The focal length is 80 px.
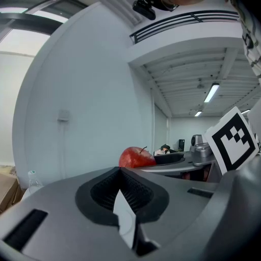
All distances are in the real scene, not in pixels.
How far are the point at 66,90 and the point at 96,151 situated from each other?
0.605 meters

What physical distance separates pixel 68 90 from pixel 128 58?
123.2 centimetres

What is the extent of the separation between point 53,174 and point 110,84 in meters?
1.055

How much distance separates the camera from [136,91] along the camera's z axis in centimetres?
131.3

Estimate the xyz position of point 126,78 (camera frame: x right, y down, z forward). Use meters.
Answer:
(-0.046, -0.807, 1.055)

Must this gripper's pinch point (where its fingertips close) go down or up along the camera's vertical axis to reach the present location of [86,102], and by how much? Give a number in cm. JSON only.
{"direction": "up", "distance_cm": 30.7}

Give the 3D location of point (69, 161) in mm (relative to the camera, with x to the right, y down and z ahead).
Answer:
(-476, 256, 473)

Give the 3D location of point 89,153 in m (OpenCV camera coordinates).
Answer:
(-0.370, 0.216, 0.625)

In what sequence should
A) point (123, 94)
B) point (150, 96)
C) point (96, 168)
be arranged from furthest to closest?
point (150, 96) → point (123, 94) → point (96, 168)

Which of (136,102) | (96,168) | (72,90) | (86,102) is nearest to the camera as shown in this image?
(72,90)

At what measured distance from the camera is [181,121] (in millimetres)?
4805

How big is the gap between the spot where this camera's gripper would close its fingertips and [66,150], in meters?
0.598

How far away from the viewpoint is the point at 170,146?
512.1 cm

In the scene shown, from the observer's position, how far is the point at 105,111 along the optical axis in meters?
0.770

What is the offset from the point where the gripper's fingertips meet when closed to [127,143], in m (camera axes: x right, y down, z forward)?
(-0.037, 0.134, 0.986)

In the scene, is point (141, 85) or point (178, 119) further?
point (178, 119)

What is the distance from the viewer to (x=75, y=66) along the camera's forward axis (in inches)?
17.76

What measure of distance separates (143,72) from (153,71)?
0.364 metres

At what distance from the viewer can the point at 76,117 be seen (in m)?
0.523

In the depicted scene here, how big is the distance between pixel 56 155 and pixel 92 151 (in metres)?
0.310

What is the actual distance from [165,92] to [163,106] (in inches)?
32.70

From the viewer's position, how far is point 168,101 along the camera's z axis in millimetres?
3185

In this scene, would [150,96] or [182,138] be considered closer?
[150,96]

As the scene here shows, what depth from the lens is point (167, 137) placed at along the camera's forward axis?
16.042 ft

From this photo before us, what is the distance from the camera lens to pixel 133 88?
121.9 centimetres

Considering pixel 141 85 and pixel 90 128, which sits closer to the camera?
pixel 90 128

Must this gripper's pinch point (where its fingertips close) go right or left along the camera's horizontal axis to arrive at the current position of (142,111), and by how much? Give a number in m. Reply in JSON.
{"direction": "right", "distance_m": 0.247}
